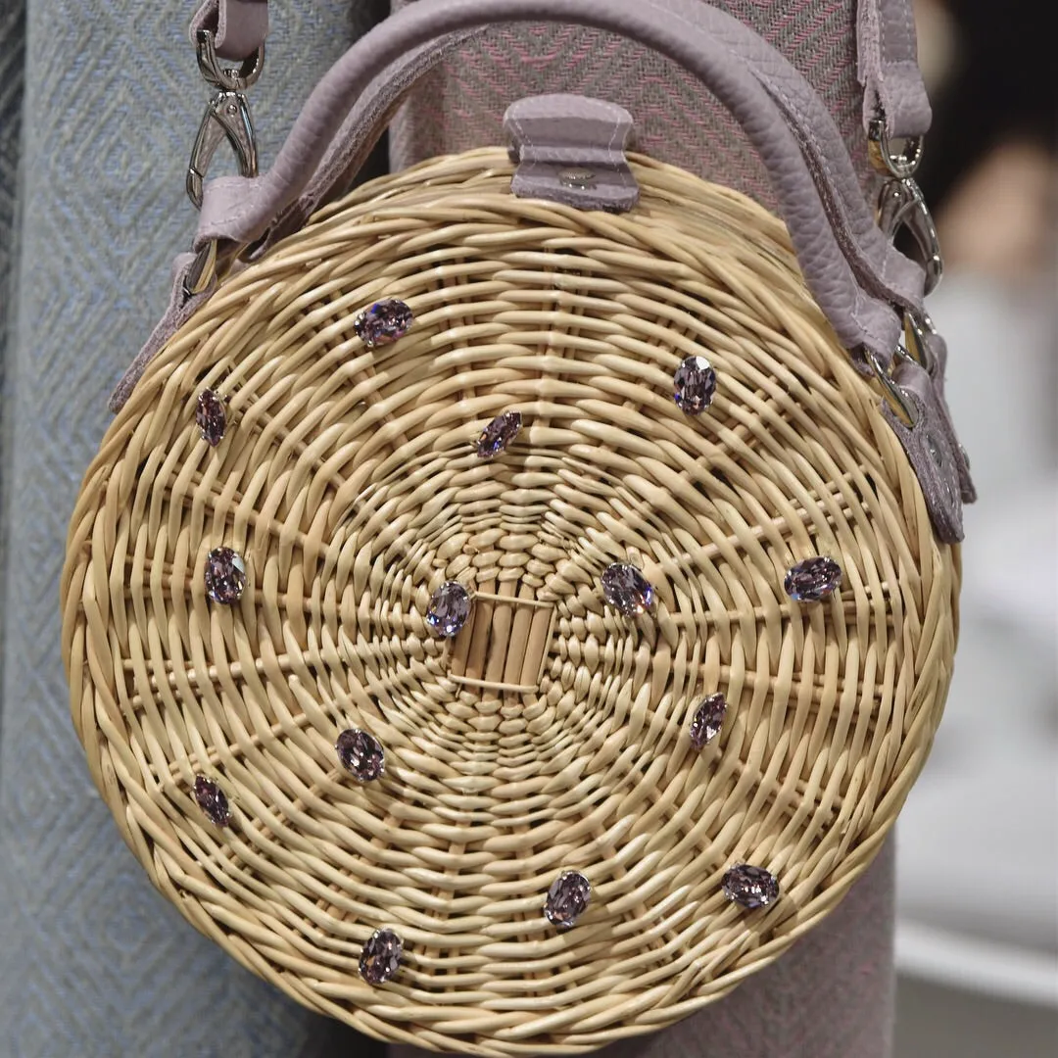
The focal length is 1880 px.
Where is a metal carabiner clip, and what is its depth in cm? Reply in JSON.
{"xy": [915, 221], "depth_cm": 45.4}
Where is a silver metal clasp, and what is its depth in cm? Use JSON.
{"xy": [223, 115], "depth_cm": 44.4}
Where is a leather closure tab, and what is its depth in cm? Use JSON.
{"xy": [571, 151], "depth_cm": 41.4}
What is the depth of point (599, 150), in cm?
41.5
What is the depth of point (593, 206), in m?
0.413
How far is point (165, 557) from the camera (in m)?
0.433
